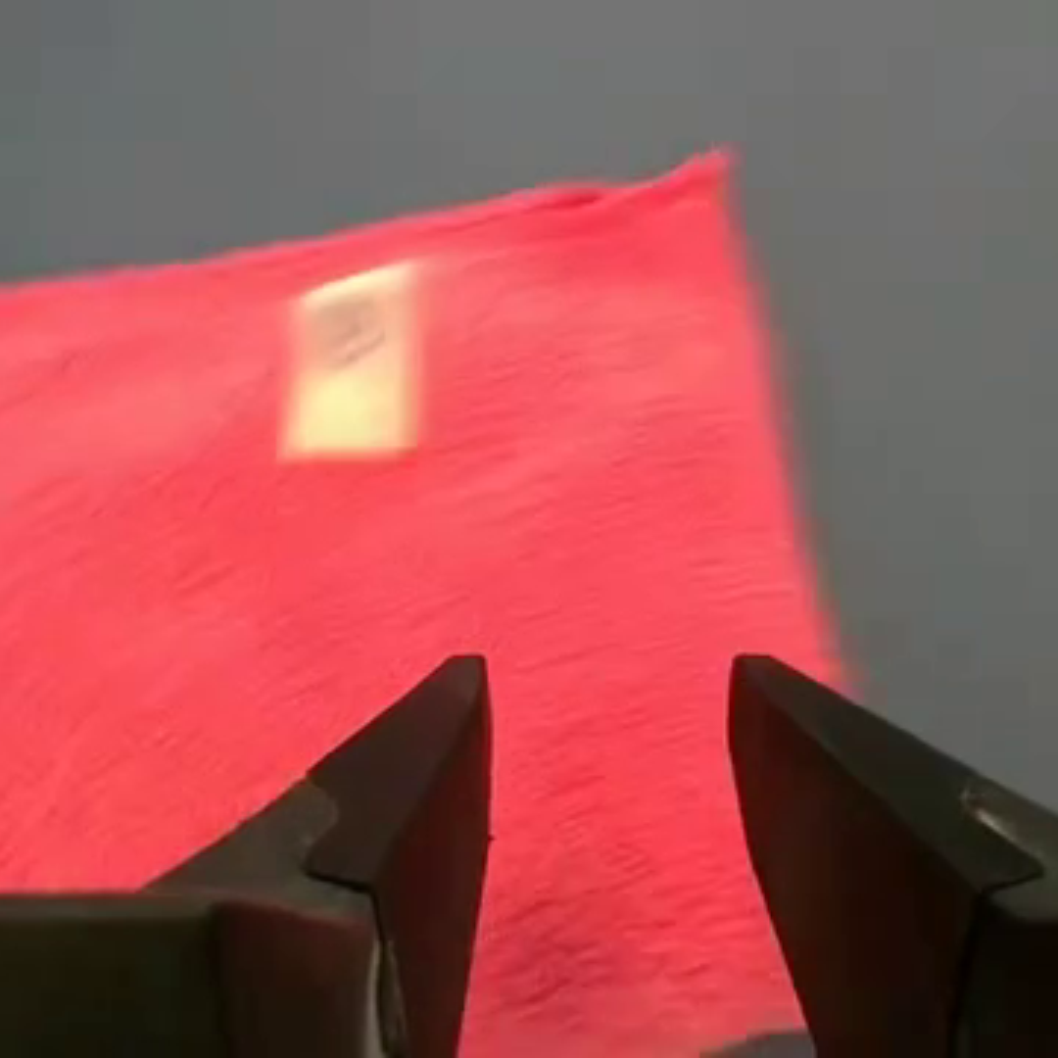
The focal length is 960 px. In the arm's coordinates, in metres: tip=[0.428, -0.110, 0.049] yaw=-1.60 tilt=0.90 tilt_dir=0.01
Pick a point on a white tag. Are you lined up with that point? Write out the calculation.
White tag: pixel (354, 360)
Going straight down, the gripper lands at: (599, 806)
Error right in the image ≈ -0.045 m
Error up in the image ≈ 0.086 m
Image right, in the arm's axes = (cos(yaw), sin(yaw)) = (cos(-1.60), sin(-1.60)) = (-0.029, -1.000)
Image up, in the arm's axes = (-sin(yaw), cos(yaw)) = (1.000, -0.029)
Move = error right · image right + error up · image up = -0.045 · (-0.029, -1.000) + 0.086 · (1.000, -0.029) = (0.087, 0.043) m
Goal = tip + move = (0.428, -0.110) + (0.087, 0.043) = (0.515, -0.067) m
Distance to move = √(0.087² + 0.043²) = 0.097 m
Lined up (within 0.02 m)? 0.097 ≥ 0.02, so no
